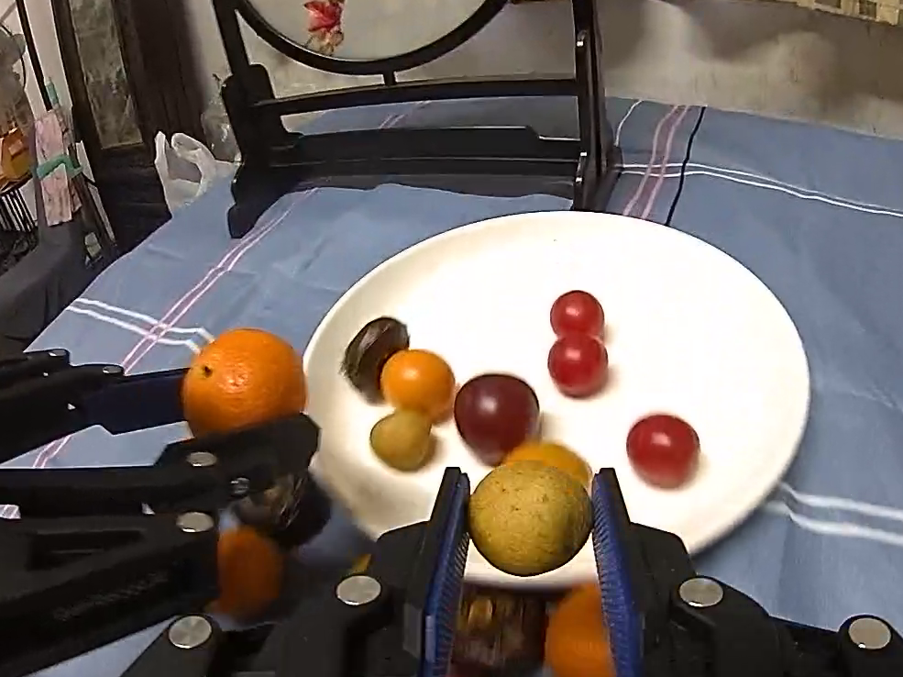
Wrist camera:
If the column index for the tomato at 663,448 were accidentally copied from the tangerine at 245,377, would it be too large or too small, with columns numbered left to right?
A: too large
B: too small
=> B: too small
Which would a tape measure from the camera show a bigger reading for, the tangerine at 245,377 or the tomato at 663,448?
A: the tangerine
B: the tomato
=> B: the tomato
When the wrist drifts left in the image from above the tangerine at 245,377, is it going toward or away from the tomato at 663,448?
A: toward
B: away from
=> B: away from
